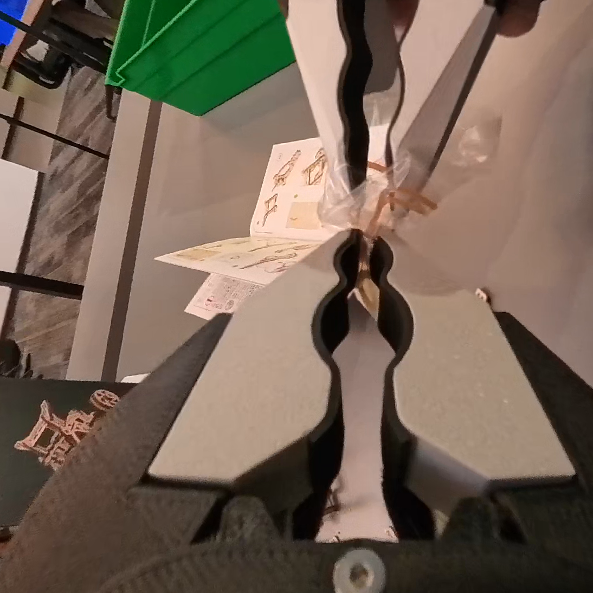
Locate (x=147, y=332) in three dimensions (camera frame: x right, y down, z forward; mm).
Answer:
(-161, 37, 529)

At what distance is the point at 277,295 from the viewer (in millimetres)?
102

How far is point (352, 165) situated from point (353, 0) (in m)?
0.050

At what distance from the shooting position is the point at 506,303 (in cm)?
21.0

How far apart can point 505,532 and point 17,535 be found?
0.064m

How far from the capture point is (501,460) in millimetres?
63

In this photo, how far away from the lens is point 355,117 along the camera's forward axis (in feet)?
0.453

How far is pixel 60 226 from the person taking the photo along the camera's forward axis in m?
3.876

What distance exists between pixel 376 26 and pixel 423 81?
0.052 m

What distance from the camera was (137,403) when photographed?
81mm

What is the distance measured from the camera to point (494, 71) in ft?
0.783

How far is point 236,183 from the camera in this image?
1.467 ft

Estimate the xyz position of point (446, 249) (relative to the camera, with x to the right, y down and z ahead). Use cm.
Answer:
(8.9, -2.8, 24.3)

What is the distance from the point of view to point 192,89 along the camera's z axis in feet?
1.586

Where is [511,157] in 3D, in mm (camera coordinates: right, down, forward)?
(119, -77, 221)
